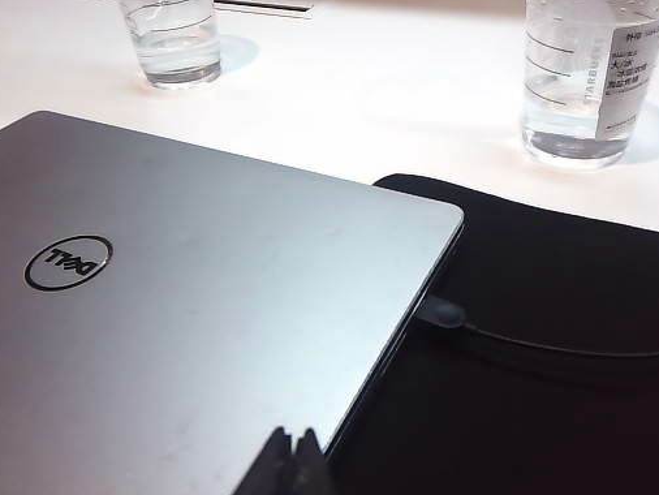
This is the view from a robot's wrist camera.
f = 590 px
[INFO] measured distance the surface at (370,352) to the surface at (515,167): 19.2 cm
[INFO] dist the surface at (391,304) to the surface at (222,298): 7.4 cm
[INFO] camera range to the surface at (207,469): 20.2 cm
